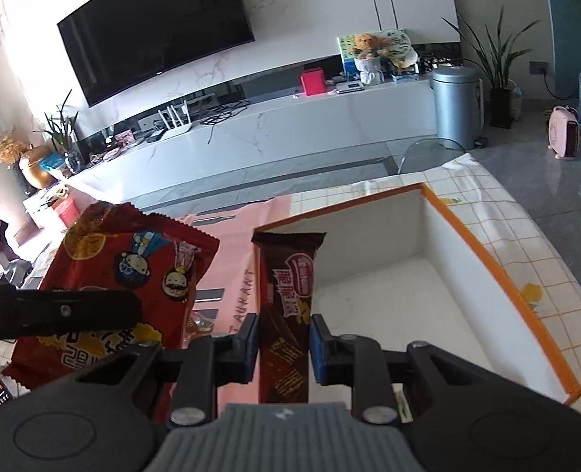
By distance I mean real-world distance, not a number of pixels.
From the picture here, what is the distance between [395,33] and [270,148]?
3.267 feet

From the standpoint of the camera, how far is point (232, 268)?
52.0 centimetres

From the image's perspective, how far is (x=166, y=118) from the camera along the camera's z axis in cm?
193.5

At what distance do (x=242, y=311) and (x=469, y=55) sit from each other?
200.2 cm

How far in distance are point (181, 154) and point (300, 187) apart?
0.80 meters

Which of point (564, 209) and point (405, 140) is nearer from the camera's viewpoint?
point (564, 209)

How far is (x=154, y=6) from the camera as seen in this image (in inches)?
55.43

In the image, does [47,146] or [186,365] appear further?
[47,146]

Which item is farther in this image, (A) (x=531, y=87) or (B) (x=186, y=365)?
(A) (x=531, y=87)

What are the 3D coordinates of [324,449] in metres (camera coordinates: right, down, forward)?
(0.006, 0.035, 0.046)

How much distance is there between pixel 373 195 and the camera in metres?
0.38

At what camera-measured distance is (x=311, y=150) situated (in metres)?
1.79

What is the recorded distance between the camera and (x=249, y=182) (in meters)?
1.72

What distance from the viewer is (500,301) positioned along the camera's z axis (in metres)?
0.24

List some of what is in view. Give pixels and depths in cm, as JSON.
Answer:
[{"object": "brown wafer bar", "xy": [285, 299], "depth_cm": 14.1}]

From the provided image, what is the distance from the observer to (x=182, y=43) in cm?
157.0

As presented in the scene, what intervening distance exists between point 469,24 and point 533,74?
1.983ft

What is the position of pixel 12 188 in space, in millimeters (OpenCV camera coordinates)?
(-2390, -430, 2030)
